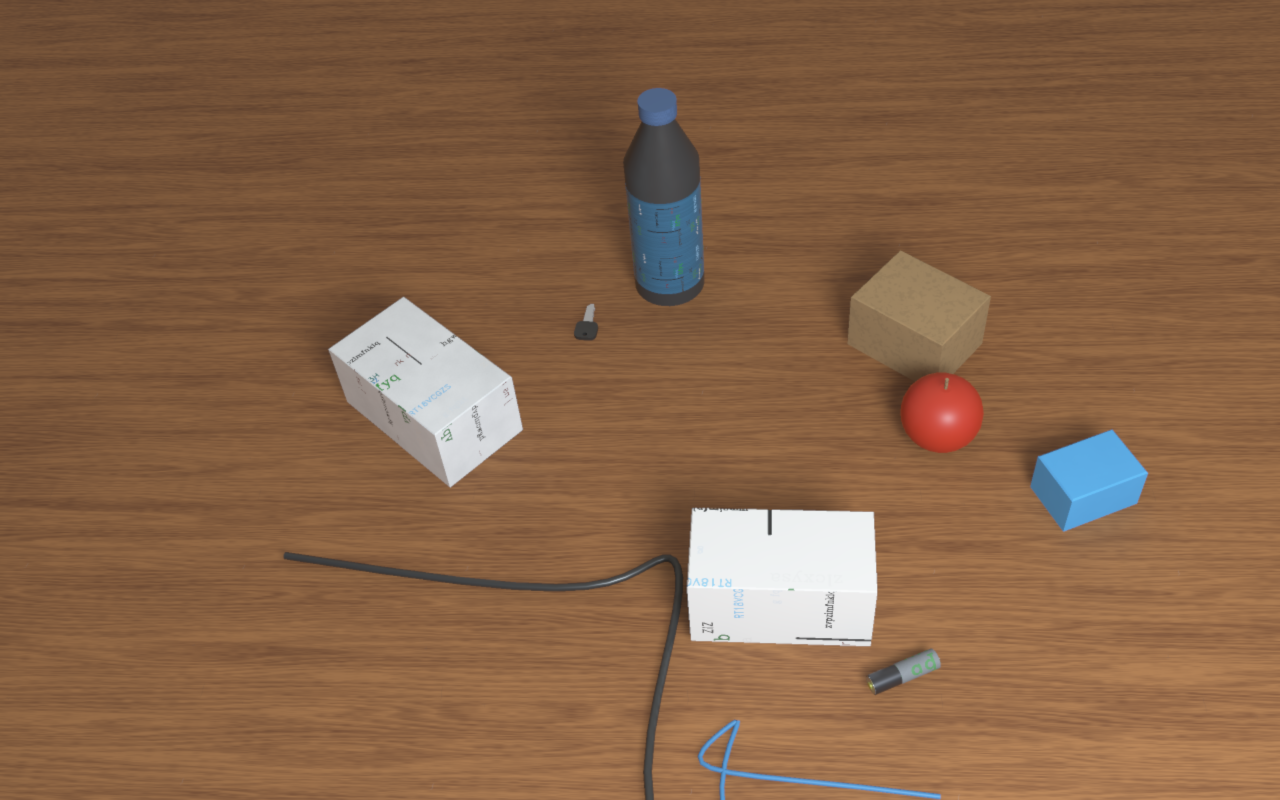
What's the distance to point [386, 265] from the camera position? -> Roughly 1218 millimetres from the viewpoint.
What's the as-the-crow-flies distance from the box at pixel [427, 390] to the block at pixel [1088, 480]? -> My estimate is 494 millimetres.
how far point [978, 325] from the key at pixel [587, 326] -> Looks like 325 millimetres.
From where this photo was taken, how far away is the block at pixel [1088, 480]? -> 963 millimetres.
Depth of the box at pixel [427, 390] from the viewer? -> That's 1027 millimetres.
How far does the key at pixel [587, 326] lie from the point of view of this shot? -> About 1146 millimetres from the camera.
